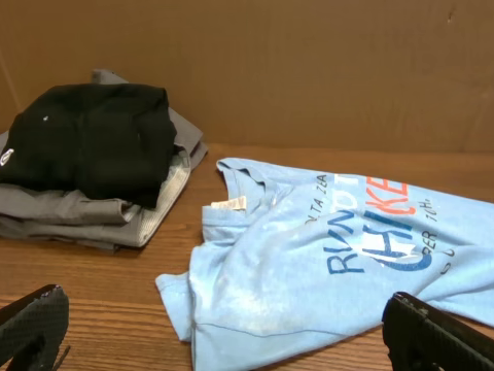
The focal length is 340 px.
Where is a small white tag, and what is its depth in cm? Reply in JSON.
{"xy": [238, 202], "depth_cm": 43.2}
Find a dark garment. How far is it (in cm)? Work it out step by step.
Pixel: (91, 135)
Edges: (10, 128), (172, 149)
Size in pixels = √((172 - 10)² + (149 - 128)²) = 163 px
Actual size ≈ 20.2 cm
Depth = focal length · actual size / size in pixels = 340 · 20.2 / 163 = 42.1 cm
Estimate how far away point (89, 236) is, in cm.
34.6
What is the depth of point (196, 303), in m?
0.29
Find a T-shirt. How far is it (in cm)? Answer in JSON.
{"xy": [324, 241], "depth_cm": 35.2}
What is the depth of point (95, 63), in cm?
55.5
